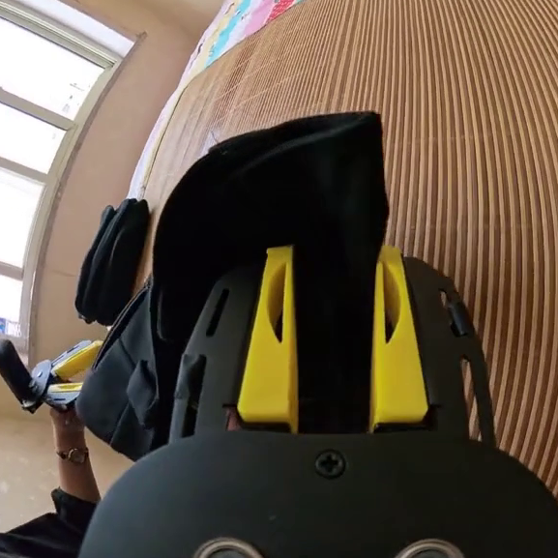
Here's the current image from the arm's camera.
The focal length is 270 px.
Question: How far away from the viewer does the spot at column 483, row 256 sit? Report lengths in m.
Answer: 0.165 m

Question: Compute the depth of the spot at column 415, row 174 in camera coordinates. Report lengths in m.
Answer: 0.213 m

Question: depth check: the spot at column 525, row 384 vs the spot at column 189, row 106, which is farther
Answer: The spot at column 189, row 106

